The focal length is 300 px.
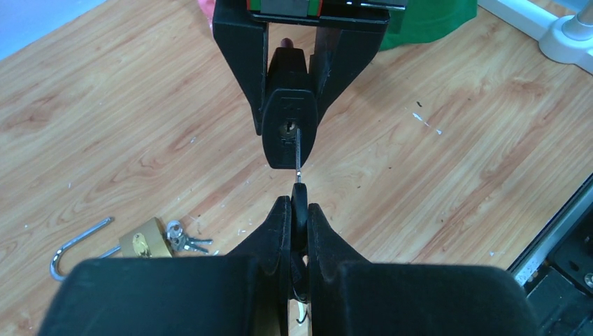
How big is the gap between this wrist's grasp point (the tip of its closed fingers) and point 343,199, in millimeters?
199

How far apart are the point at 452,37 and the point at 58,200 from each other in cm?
56.8

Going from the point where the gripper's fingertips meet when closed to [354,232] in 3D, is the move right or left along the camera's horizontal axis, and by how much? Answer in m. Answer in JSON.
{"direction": "right", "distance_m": 0.058}

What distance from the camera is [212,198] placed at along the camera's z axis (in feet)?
1.169

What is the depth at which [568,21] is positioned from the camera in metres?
0.374

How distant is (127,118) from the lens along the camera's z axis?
416mm

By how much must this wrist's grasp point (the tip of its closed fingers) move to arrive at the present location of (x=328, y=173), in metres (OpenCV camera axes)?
(0.032, -0.015, 0.207)

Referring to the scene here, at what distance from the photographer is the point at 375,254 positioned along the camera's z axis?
1.034ft

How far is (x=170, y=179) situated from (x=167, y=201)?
2.9cm

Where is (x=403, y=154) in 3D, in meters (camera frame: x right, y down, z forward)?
(0.121, -0.020, 0.359)

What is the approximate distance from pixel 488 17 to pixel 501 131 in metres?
0.195

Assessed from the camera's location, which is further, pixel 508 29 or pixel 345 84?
pixel 508 29

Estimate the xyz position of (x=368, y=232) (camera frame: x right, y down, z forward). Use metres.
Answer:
(0.072, 0.066, 0.325)

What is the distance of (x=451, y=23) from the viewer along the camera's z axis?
271 millimetres

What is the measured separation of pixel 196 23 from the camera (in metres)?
0.482

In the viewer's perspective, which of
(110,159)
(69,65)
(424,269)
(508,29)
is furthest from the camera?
(69,65)

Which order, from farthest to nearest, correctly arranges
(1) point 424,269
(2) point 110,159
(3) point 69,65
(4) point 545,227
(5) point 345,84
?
(3) point 69,65 → (2) point 110,159 → (4) point 545,227 → (5) point 345,84 → (1) point 424,269

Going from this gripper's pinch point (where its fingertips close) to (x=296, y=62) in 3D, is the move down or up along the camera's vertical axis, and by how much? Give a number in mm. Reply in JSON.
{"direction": "up", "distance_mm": 76}

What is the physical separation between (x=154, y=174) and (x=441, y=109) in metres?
0.370

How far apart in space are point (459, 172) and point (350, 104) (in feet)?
0.507

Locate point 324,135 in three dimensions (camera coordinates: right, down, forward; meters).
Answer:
(0.028, -0.044, 0.378)

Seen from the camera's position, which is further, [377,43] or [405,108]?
[405,108]

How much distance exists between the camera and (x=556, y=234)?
12.11 inches

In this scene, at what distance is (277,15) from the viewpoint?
0.396ft

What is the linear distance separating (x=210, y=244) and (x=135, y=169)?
0.147 m

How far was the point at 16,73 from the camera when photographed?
1.541 ft

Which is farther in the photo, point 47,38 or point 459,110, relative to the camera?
point 47,38
